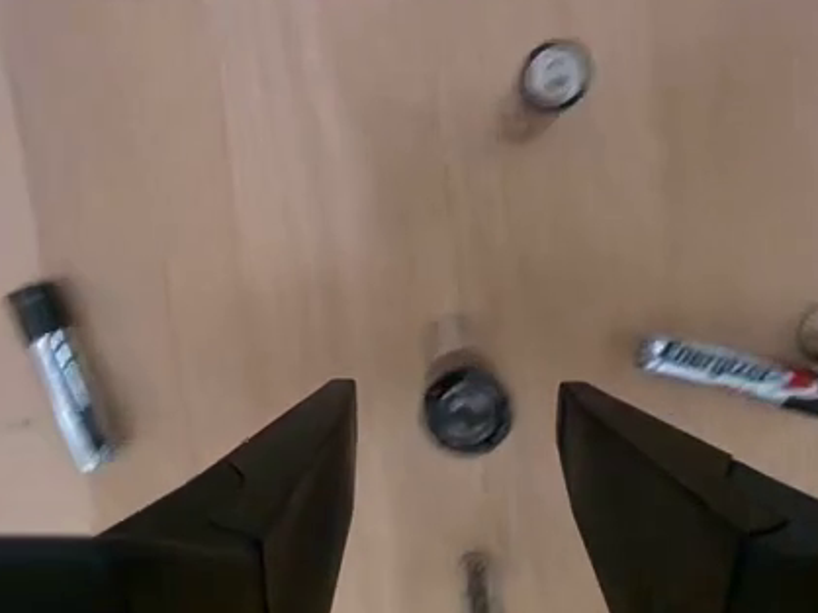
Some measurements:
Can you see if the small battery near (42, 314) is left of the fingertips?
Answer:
Yes.
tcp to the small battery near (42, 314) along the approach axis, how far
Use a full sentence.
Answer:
Moving straight along its axis, the tool tip reaches the level of the small battery near (42, 314) after 32 mm.
